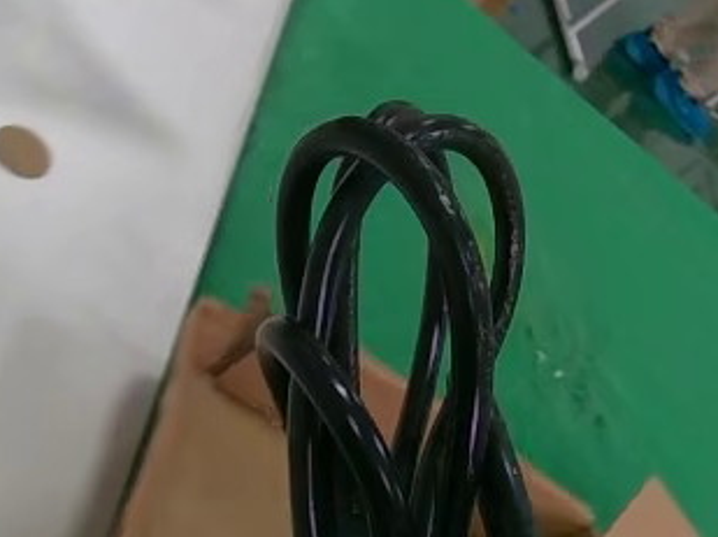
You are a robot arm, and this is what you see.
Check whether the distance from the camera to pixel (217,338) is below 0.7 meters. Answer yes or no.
yes
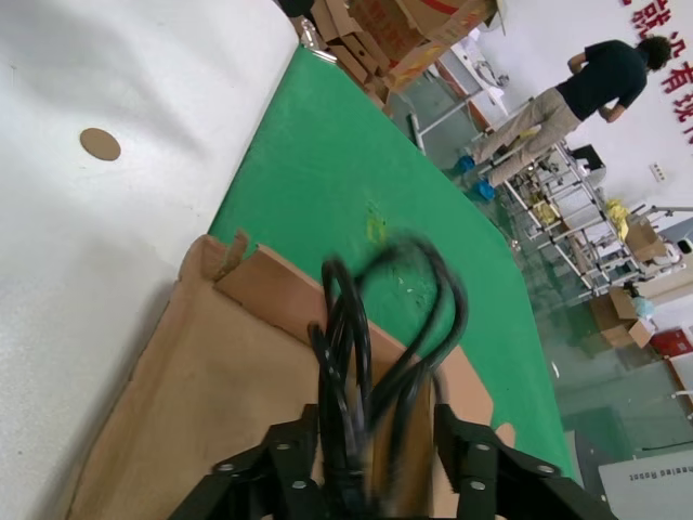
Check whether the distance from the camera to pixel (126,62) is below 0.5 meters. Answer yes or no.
yes
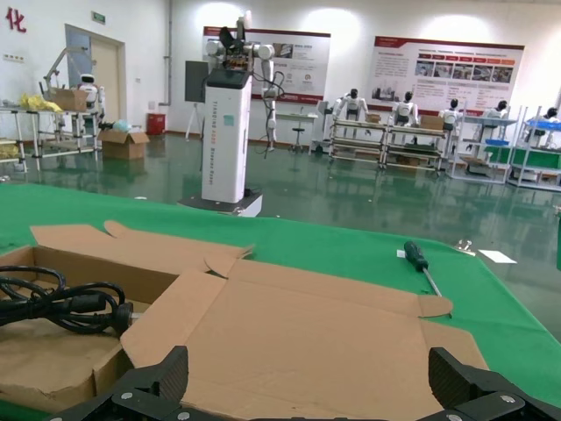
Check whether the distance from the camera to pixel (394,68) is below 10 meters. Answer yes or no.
yes
